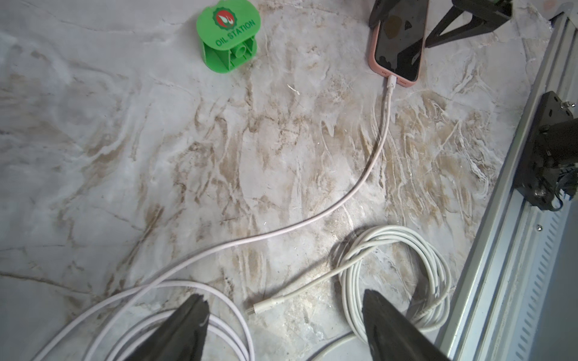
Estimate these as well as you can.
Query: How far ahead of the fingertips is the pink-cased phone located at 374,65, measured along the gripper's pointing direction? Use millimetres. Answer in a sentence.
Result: Projected onto the approach axis, the distance from the fingertips to the pink-cased phone located at 374,65 comes to 238 mm.
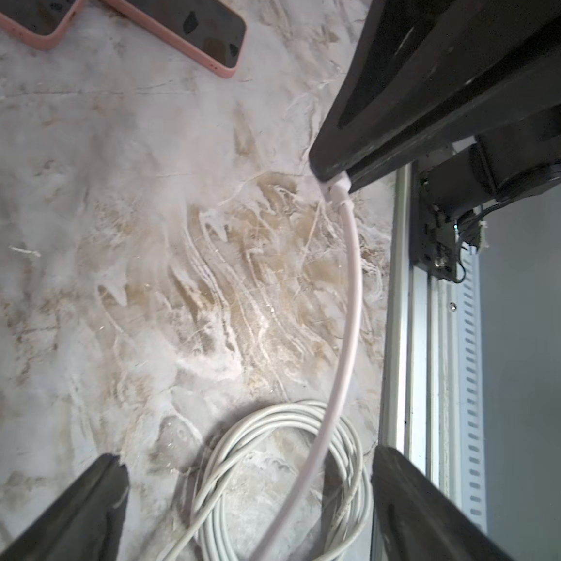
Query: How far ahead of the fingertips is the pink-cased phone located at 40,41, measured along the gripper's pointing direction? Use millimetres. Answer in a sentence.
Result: Projected onto the approach axis, the distance from the fingertips to the pink-cased phone located at 40,41 comes to 220 mm.
